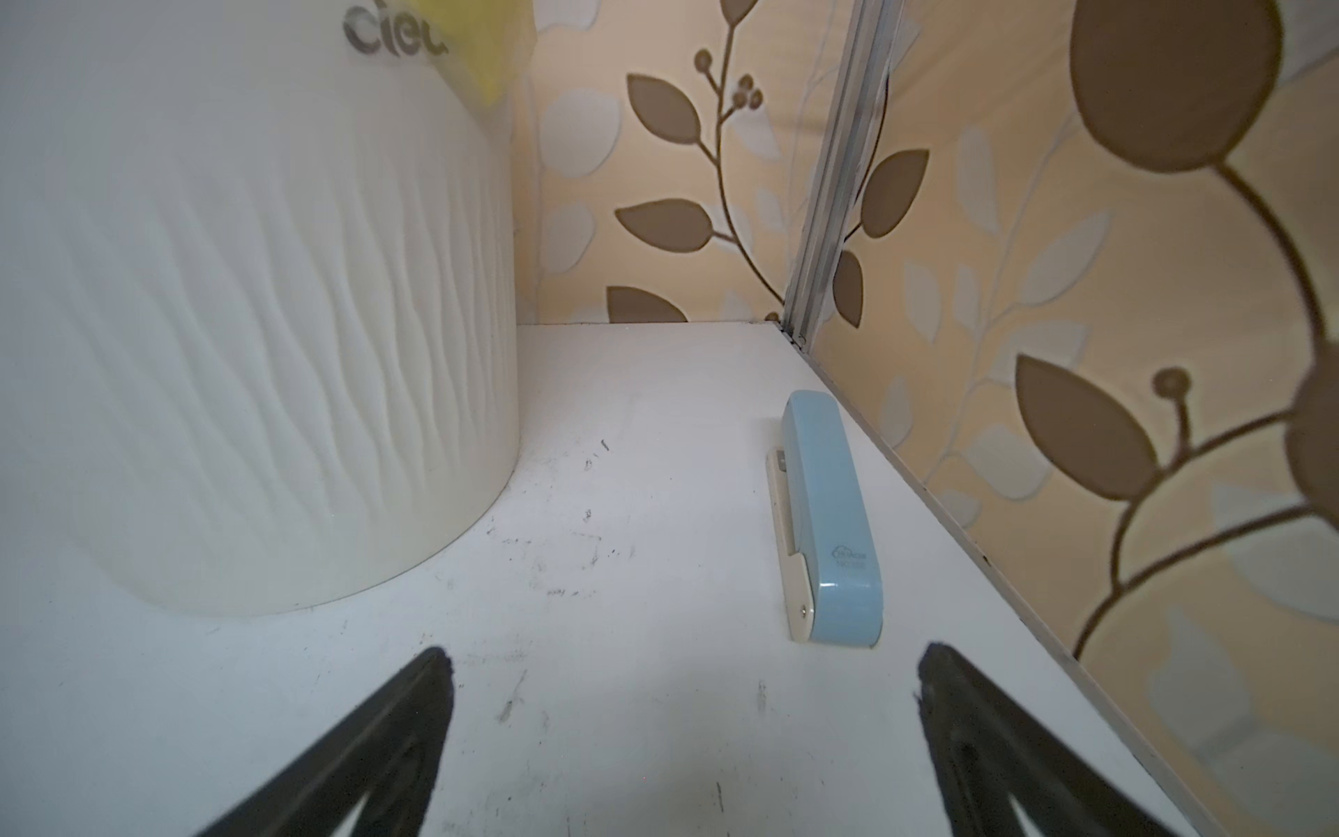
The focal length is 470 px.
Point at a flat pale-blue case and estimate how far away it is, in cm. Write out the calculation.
Pixel: (834, 522)
Opposite edges: (805, 390), (840, 646)
Size in the image = √((840 − 805)² + (646 − 390)²) = 258 px
Actual size ≈ 14.8 cm
Depth = focal length × actual size / size in the image = 470 × 14.8 / 258 = 27.0 cm
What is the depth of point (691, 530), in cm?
30.2
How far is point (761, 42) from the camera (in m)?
0.447
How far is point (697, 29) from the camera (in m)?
0.429
